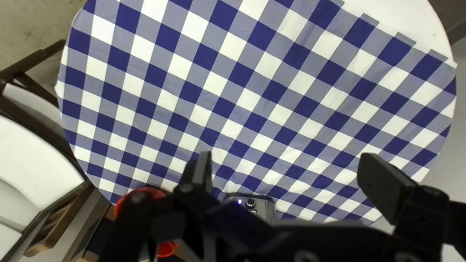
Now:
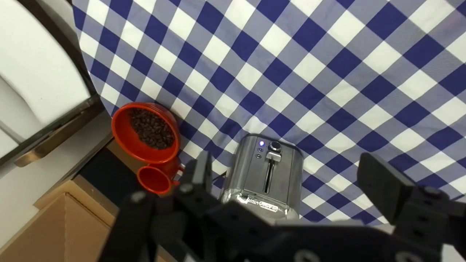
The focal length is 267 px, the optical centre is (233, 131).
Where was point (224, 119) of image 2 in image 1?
hidden
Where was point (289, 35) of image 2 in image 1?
[241, 124]
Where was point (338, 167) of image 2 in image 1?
[303, 203]
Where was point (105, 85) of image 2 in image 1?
[101, 179]
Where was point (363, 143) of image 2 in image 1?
[315, 184]
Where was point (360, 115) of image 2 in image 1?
[308, 166]
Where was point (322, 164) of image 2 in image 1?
[290, 204]
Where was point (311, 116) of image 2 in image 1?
[272, 173]
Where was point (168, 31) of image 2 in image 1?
[147, 135]
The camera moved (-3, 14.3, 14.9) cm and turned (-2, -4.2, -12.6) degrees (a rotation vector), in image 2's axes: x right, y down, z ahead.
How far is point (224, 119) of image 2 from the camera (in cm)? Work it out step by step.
Same point in image 1: hidden, so can't triangulate
Estimated depth ≈ 60.7 cm
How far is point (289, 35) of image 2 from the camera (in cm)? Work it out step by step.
Same point in image 1: (241, 124)
Lens distortion: small
Corrected for the turn = (241, 124) rotated by (2, 4.2, 12.6) degrees = (263, 119)
Parallax in y = 119 - 35 = 84 px
Pixels from centre = 119 - 131 = -12 px
Depth = (focal length × move down - pixels from centre × move ahead) / parallax = (267 × 14.3 - (-12) × 14.9) / 84 = (3818.1 - (-178.8)) / 84 = 3996.9 / 84 = 47.6 cm
